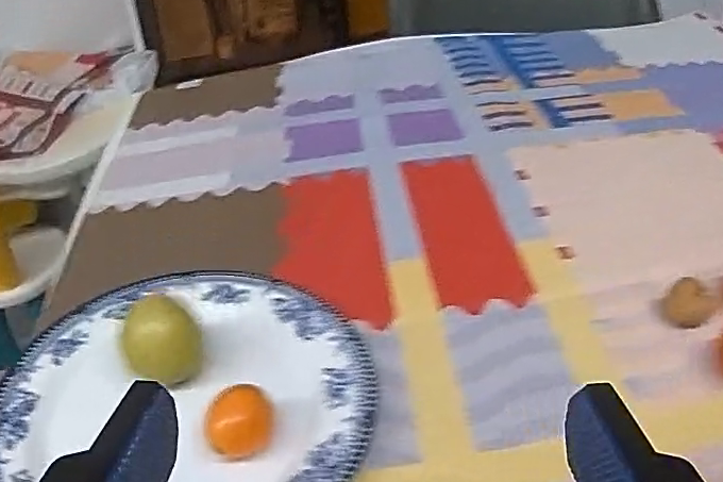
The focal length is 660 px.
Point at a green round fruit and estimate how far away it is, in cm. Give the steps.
Pixel: (163, 336)
Opposite edges: (129, 310), (193, 374)
Apparent size = sqrt((193 - 129)^2 + (374 - 310)^2) = 91 px
Actual size: about 4.7 cm
Distance from the camera = focal length * actual size / apparent size = 660 * 4.7 / 91 = 34.1 cm
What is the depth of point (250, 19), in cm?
138.8
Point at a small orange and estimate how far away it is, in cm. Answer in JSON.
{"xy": [239, 418], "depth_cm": 28.8}
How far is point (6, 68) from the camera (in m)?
1.404
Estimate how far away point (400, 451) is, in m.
0.300
